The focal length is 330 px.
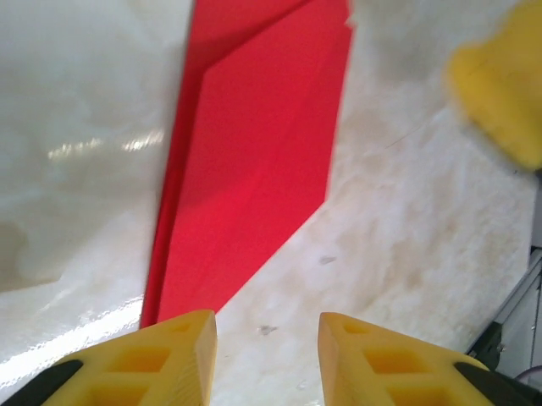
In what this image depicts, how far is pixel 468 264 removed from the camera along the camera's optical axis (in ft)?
1.150

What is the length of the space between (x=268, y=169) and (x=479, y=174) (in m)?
0.272

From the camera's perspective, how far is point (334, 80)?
180 millimetres

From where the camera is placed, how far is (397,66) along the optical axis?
21.4cm

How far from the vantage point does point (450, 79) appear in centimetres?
14.2

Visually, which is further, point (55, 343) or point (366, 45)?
point (366, 45)

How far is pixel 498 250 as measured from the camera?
0.406 metres

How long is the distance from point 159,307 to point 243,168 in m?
0.069

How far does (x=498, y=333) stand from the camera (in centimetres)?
43.5

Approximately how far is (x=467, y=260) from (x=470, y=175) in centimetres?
9.3

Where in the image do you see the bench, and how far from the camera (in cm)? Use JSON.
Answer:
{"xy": [406, 212], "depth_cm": 25.0}

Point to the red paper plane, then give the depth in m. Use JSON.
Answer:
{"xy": [254, 145], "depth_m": 0.154}

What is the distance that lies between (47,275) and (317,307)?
0.469 ft

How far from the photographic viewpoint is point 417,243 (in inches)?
10.63

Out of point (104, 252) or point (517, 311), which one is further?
point (517, 311)

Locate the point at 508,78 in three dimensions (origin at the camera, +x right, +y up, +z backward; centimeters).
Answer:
(9.2, 4.8, -12.5)

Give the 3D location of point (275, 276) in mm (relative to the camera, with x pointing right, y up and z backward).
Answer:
(5, -37, -176)

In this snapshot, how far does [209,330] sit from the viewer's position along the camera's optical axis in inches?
3.34

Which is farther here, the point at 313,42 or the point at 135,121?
the point at 313,42
